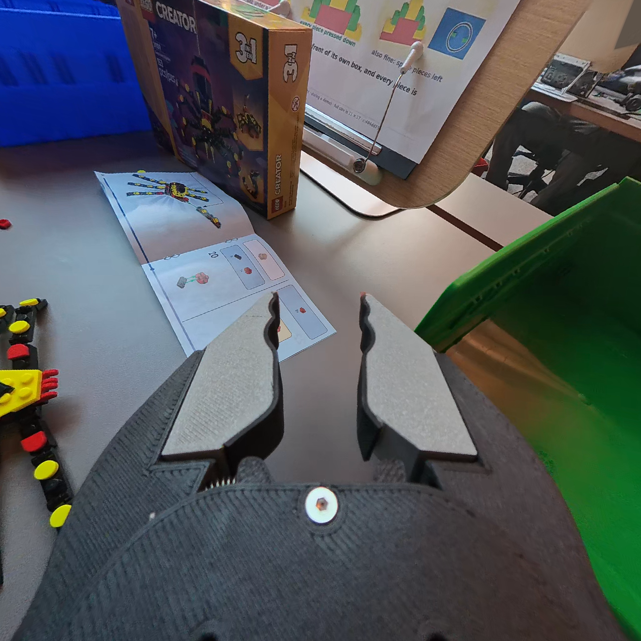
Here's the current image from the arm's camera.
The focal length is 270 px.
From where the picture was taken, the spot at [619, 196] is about 0.234 metres away.
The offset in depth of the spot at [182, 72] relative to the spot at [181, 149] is -0.068 metres.
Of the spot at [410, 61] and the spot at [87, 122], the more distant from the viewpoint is the spot at [87, 122].
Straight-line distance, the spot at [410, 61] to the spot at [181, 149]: 0.248 metres.
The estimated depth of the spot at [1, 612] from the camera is 0.106 metres.
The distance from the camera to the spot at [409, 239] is 0.305 metres.
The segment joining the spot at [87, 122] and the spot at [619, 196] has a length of 0.543 metres.
